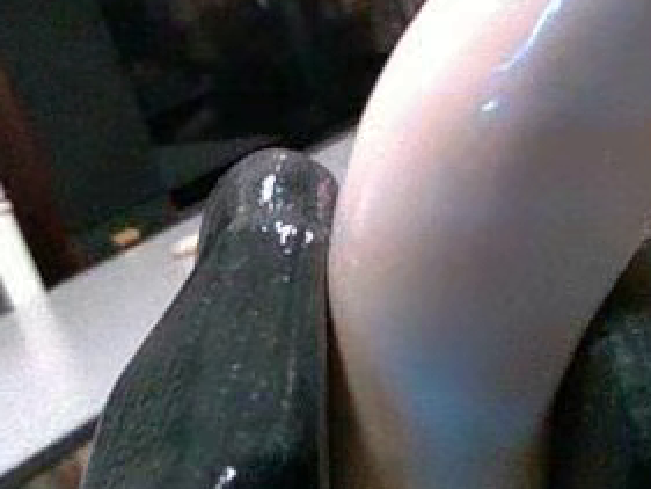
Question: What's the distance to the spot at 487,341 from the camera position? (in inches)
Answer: Close to 2.6 inches.

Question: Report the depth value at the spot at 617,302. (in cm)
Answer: It's about 6.8 centimetres away.

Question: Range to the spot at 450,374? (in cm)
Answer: It's roughly 6.9 centimetres from the lens.

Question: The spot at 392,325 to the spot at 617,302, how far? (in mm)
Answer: That's roughly 16 millimetres.

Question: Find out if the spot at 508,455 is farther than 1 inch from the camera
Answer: Yes

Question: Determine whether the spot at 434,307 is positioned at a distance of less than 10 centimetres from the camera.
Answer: Yes

